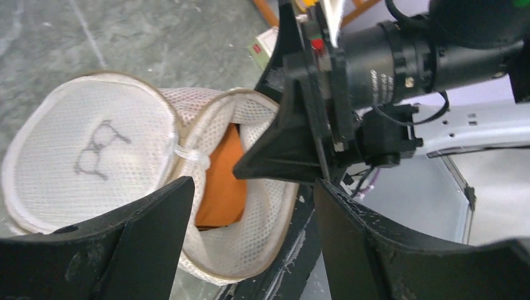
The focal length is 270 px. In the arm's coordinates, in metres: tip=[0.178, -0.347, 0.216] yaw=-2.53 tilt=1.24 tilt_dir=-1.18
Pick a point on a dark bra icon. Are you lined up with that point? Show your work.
Dark bra icon: at (97, 150)
Spot straight below the gripper: (163, 207)
Gap right in the picture ≈ -0.076 m
Gap up in the picture ≈ 0.038 m
Picture right, in the arm's axes = (cos(yaw), sin(yaw)) = (cos(-2.53), sin(-2.53)) = (-0.819, -0.574)
Picture up, in the arm's axes = (-sin(yaw), cos(yaw)) = (0.574, -0.819)
Move = gap right × picture right + gap up × picture up = -0.076 × (-0.819, -0.574) + 0.038 × (0.574, -0.819) = (0.084, 0.013) m
Goal = tip + move = (0.178, -0.347) + (0.084, 0.013) = (0.262, -0.334) m
Length of the move = √(0.084² + 0.013²) = 0.085 m
Lined up (within 0.02 m)? 0.085 ≥ 0.02, so no
